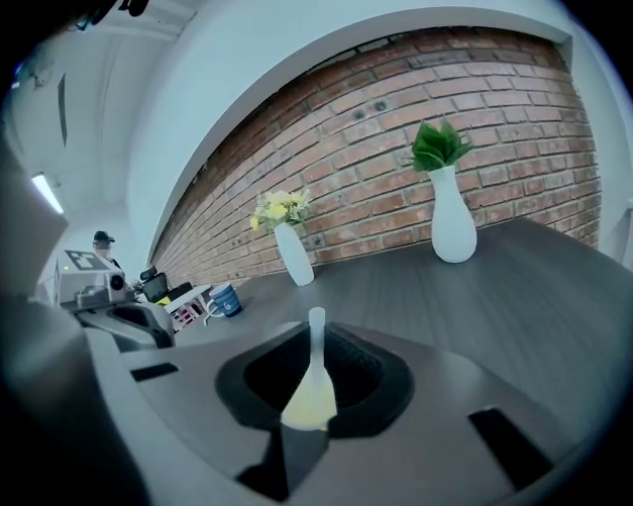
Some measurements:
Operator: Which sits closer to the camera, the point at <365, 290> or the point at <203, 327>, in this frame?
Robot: the point at <365, 290>
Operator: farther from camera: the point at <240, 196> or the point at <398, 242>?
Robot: the point at <240, 196>
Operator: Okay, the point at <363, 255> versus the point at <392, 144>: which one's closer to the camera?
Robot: the point at <392, 144>
